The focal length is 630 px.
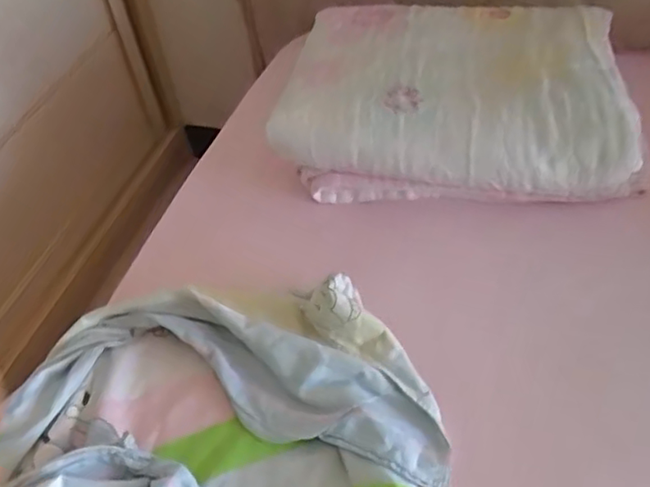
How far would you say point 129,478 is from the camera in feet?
1.73

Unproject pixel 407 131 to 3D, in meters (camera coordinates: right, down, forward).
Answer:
(0.091, -0.123, 0.699)

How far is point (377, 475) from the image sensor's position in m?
0.51

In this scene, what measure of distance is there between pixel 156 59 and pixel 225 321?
0.91 meters

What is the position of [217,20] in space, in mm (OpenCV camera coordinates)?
(-193, -401, 1163)

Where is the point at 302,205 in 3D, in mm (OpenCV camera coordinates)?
(-27, -45, 753)

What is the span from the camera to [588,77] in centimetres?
71.8

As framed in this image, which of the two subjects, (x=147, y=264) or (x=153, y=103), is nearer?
(x=147, y=264)

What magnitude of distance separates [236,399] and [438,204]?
334 millimetres

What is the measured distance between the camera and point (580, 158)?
0.65 metres

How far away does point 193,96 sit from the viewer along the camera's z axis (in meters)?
1.37

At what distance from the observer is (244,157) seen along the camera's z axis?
29.86 inches

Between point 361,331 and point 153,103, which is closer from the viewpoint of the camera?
point 361,331

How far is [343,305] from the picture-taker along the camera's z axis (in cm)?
56.7

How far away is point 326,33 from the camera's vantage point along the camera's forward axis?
0.85 m

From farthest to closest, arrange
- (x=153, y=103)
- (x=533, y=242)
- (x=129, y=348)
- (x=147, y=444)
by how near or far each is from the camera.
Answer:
(x=153, y=103) > (x=533, y=242) > (x=129, y=348) > (x=147, y=444)

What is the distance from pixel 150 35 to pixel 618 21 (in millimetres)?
864

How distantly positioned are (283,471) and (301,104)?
1.284ft

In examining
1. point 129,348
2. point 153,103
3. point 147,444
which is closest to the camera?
point 147,444

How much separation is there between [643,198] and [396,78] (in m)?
0.32

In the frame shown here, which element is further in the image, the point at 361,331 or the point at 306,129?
the point at 306,129

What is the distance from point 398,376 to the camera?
0.56m

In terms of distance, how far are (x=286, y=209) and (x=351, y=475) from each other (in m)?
0.34
